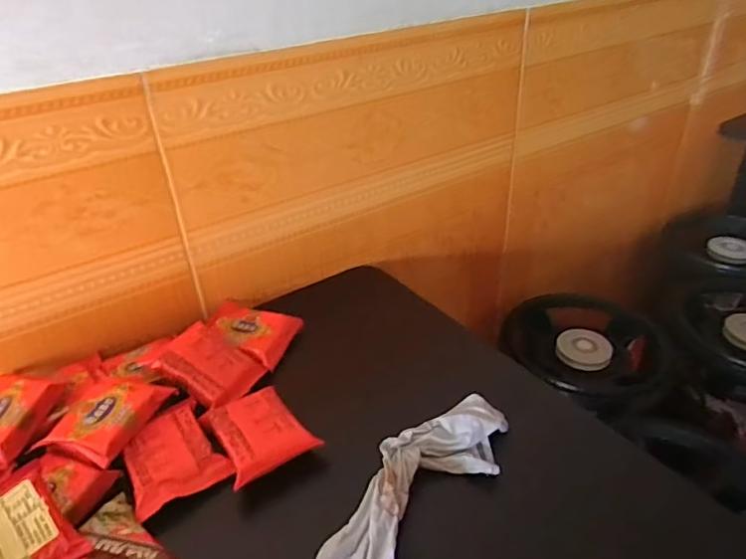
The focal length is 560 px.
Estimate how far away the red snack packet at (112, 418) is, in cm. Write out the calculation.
Endpoints: (32, 448), (175, 390)
Physical span ≈ 12.0 cm
Apparent span = √((175 − 32)² + (448 − 390)²) = 154 px
Depth = focal length × physical span / apparent span = 560 × 12.0 / 154 = 43.6 cm
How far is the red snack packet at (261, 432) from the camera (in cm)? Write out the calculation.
Endpoints: (233, 490), (323, 442)
Physical span ≈ 7.9 cm
Apparent span = √((323 − 233)² + (490 − 442)²) = 102 px
Depth = focal length × physical span / apparent span = 560 × 7.9 / 102 = 43.4 cm
